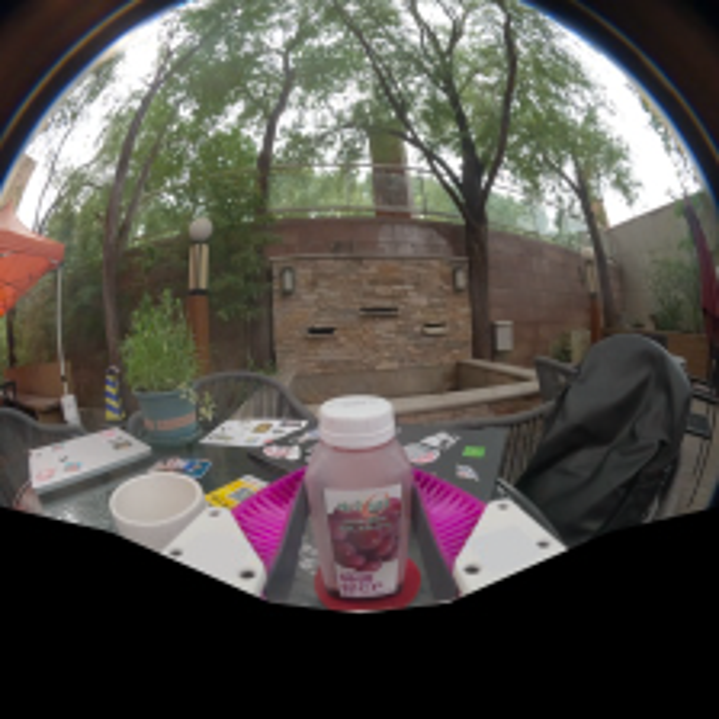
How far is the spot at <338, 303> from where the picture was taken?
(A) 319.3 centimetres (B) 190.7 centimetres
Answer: (A)
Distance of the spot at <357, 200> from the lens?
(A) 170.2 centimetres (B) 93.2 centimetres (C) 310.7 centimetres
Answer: (C)
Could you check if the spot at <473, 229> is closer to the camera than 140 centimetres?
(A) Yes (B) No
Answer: (B)
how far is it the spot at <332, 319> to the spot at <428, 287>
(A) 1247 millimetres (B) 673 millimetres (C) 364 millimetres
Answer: (A)
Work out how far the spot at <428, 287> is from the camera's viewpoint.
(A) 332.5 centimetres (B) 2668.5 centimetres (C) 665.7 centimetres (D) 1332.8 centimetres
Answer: (A)
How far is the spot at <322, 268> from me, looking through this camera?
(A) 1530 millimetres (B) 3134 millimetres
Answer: (B)
